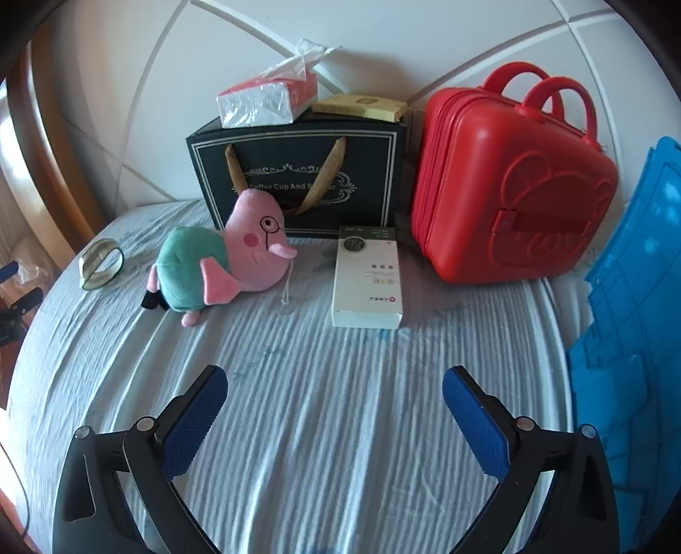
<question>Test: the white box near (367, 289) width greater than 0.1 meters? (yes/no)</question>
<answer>no</answer>
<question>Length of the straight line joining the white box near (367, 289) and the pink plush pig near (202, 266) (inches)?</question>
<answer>7.3</answer>
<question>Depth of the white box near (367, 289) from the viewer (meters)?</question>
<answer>0.286</answer>
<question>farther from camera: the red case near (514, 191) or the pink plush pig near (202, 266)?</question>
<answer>pink plush pig</answer>
